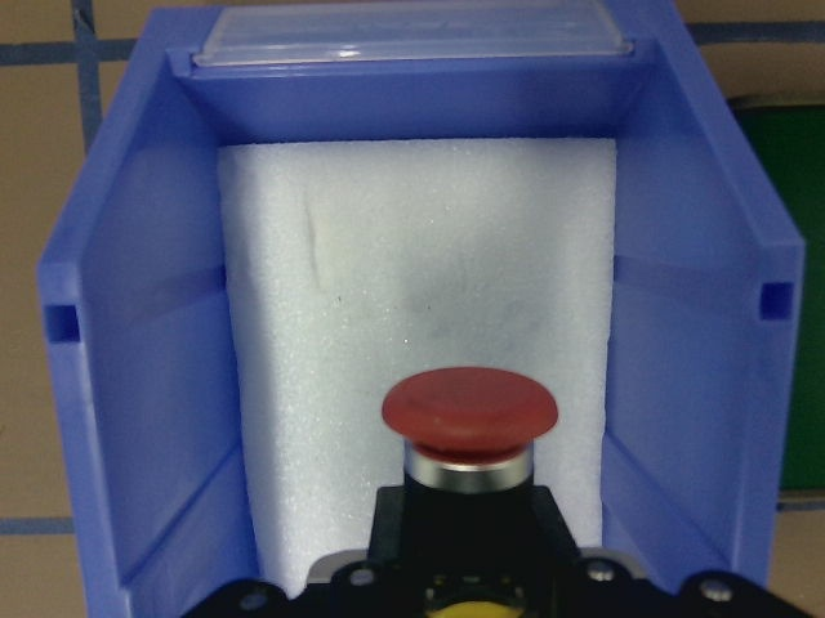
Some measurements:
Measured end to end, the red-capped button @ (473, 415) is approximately 41 millimetres.
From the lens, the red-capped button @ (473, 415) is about 137 millimetres away.
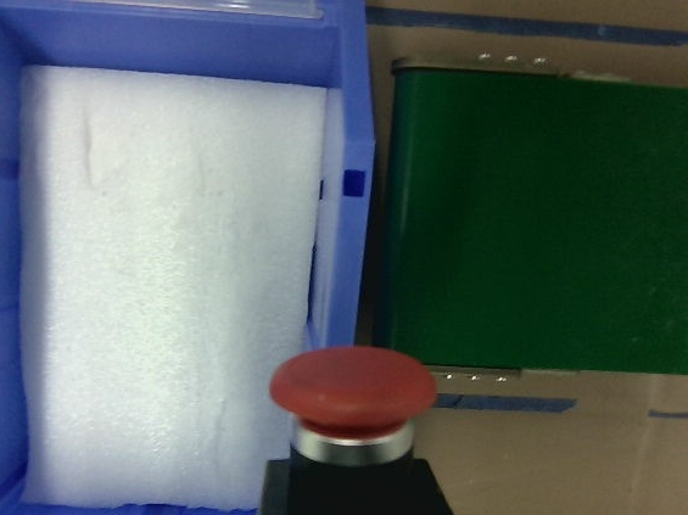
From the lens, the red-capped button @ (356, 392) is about 133 millimetres away.
